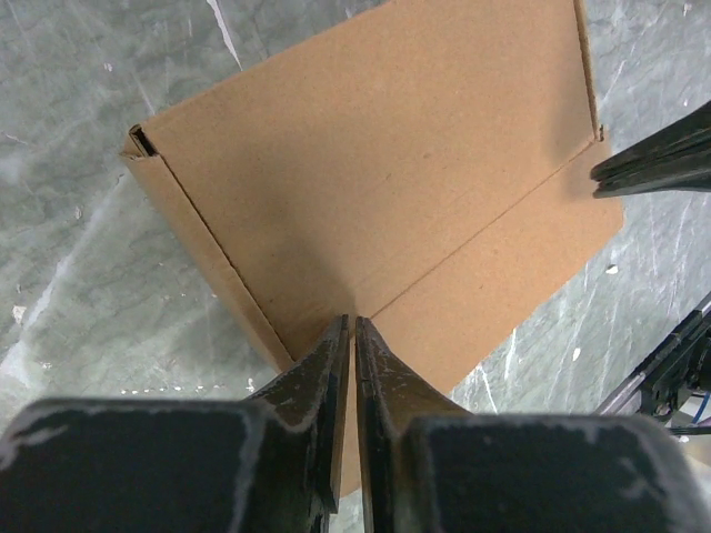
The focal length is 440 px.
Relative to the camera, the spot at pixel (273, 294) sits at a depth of 13.1 centimetres.
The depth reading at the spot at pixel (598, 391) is 36.6 centimetres.
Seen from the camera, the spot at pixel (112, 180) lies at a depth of 14.8 centimetres.
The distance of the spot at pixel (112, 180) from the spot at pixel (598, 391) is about 38.6 centimetres.
